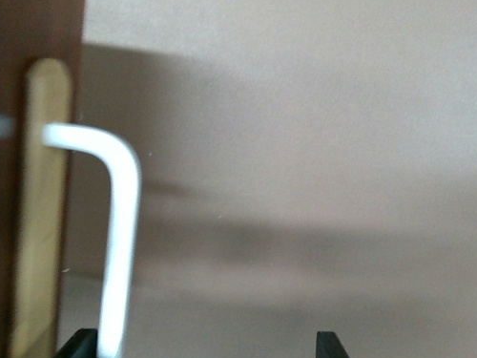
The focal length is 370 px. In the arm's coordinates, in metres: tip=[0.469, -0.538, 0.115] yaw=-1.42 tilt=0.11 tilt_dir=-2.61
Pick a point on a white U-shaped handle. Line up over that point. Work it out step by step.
White U-shaped handle: pixel (96, 142)
Going straight down, the gripper lands at: (212, 251)
Offset right in the picture ≈ -0.038 m
Offset up in the picture ≈ 0.088 m
Picture right, in the arm's axes = (cos(yaw), sin(yaw)) = (cos(-1.42), sin(-1.42)) = (0.150, -0.989)
Picture up, in the arm's axes = (-sin(yaw), cos(yaw)) = (0.989, 0.150)
Move = offset right × picture right + offset up × picture up = -0.038 × (0.150, -0.989) + 0.088 × (0.989, 0.150) = (0.081, 0.051) m
Goal = tip + move = (0.469, -0.538) + (0.081, 0.051) = (0.550, -0.487) m
Length of the move = √(0.081² + 0.051²) = 0.096 m
Lined up before moving (within 0.02 m)? 0.096 ≥ 0.02, so no
